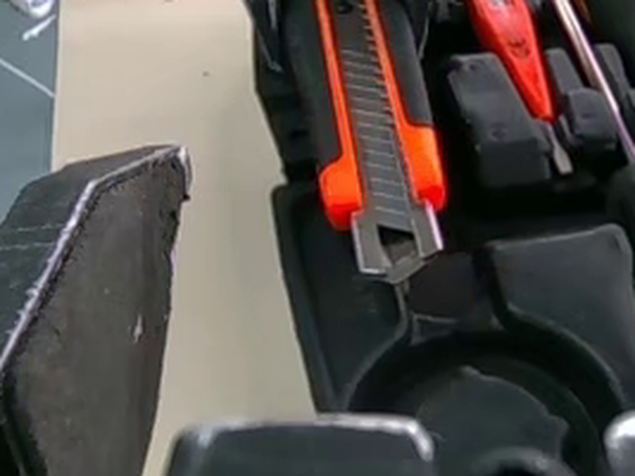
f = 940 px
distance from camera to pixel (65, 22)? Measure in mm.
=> Maybe 334 mm.
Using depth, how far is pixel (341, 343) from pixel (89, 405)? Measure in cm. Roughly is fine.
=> It's about 14 cm.
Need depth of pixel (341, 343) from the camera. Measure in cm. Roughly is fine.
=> Around 21 cm.
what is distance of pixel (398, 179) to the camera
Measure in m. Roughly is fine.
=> The camera is 0.21 m from pixel (398, 179).
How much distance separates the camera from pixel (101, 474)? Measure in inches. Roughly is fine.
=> About 3 in.
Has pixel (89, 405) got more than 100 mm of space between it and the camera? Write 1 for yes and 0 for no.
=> 0
